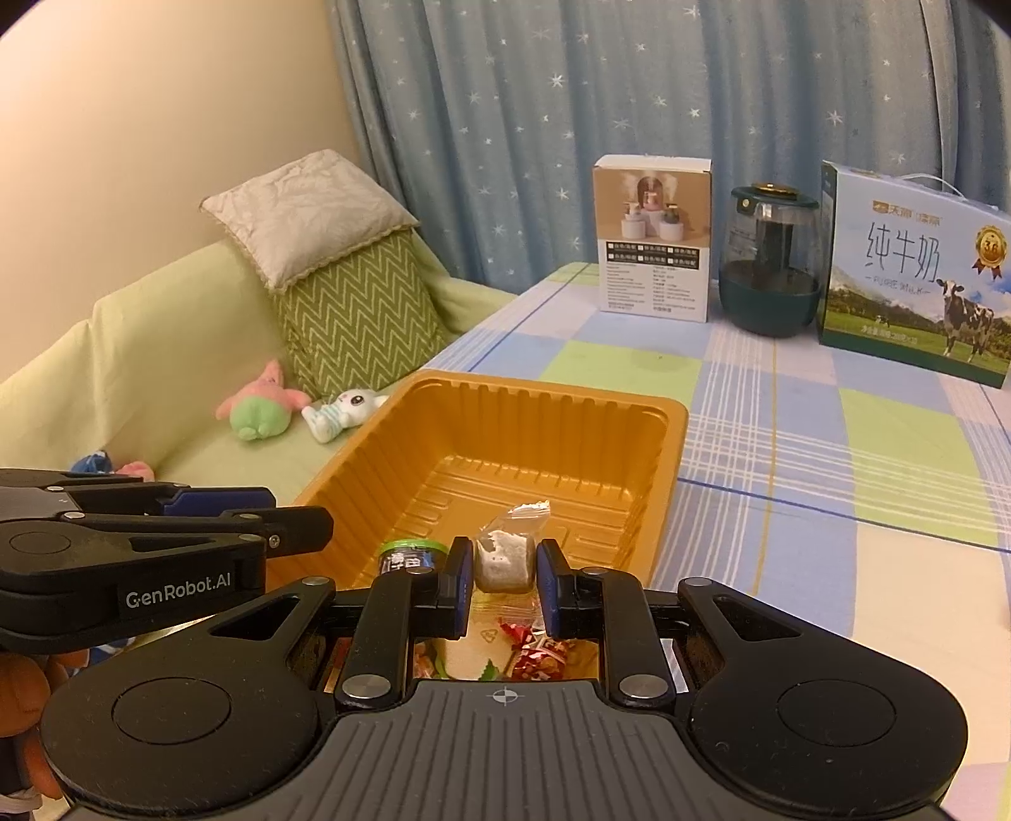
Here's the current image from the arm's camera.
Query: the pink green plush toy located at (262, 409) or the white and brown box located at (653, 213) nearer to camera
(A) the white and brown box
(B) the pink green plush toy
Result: A
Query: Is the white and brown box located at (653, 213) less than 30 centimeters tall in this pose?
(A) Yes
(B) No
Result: A
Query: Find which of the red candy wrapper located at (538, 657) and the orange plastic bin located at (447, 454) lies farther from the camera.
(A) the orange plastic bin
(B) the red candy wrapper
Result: A
